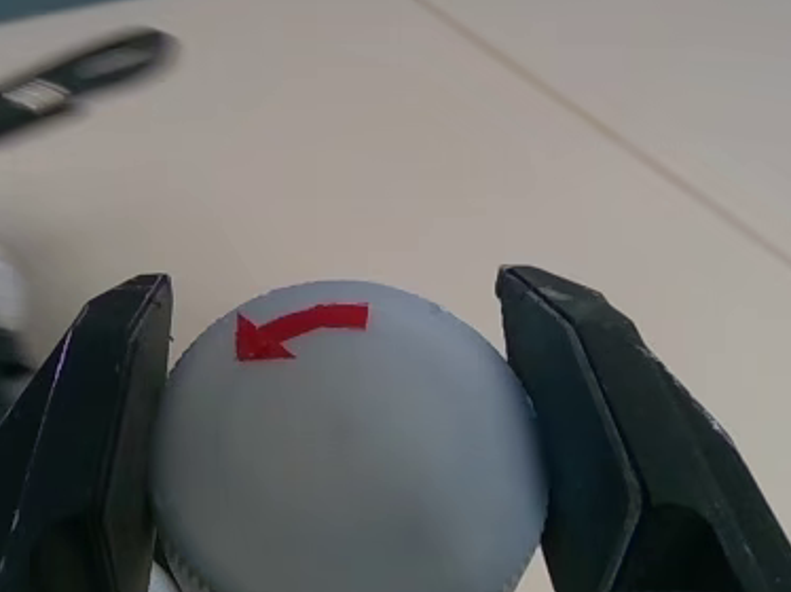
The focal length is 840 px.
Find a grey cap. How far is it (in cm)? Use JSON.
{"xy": [350, 455], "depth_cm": 9.7}
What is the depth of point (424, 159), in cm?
55.3
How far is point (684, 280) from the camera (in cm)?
46.4
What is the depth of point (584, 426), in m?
0.093
